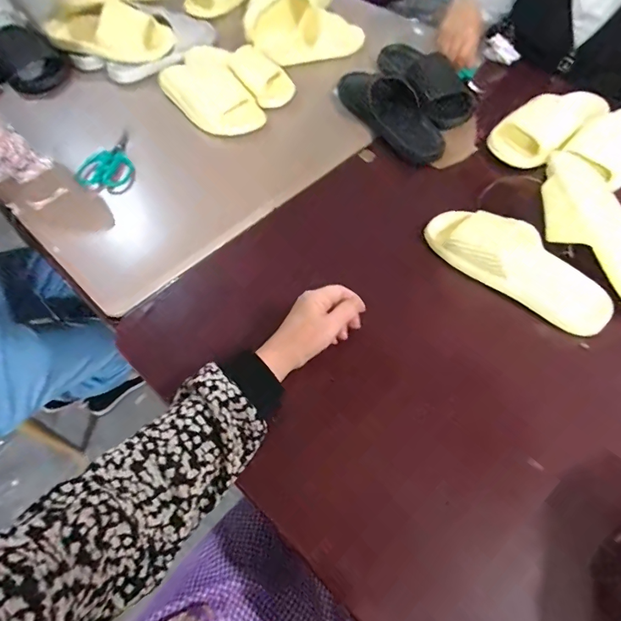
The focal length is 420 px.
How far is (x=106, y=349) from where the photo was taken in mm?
897

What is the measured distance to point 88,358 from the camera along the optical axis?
0.869 m

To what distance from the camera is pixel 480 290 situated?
0.599 meters

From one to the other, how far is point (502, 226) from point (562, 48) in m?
0.598

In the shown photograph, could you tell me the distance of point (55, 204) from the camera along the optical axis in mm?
665

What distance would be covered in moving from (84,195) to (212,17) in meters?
0.623

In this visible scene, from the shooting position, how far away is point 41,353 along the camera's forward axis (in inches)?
32.39

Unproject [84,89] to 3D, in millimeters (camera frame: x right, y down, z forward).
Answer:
(-420, -411, 772)

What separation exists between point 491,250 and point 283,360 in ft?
1.072

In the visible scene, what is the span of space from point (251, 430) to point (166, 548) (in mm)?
125

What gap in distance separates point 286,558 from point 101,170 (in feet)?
2.214

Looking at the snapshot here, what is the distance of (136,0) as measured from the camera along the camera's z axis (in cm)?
87.1

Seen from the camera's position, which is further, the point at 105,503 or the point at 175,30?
the point at 175,30

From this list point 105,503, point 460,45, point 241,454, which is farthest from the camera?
point 460,45

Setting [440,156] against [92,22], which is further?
[92,22]

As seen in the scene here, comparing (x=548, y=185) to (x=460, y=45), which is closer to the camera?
(x=548, y=185)

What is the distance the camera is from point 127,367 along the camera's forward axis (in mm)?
1004

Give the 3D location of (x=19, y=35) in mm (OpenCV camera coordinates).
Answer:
(-553, -522, 789)

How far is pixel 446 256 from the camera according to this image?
596 mm

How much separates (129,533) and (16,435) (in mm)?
1180

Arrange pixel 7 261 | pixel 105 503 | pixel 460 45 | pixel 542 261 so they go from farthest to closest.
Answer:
1. pixel 7 261
2. pixel 460 45
3. pixel 542 261
4. pixel 105 503

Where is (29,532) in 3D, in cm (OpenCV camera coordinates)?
(-18.9, 14.9, 28.0)

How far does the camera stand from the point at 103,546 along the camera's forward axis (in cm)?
32.2
